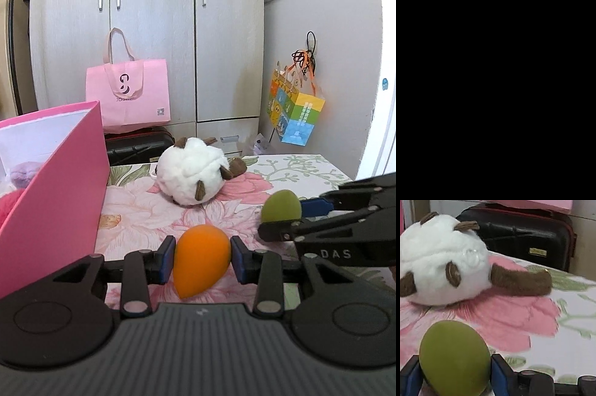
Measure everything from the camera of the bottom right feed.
Estimate how far from the lens the black suitcase at x=520, y=232 is. (in centimeters) Roughly is fine. Number only.
74
What's the camera depth reading for the green egg-shaped sponge at x=454, y=361? (in centimeters) Roughly is fine. Number only.
12
Estimate the extra distance from the camera to the point at x=438, y=275 compared with the point at x=514, y=381. (in centimeters) Roughly is fine. Number only.
9
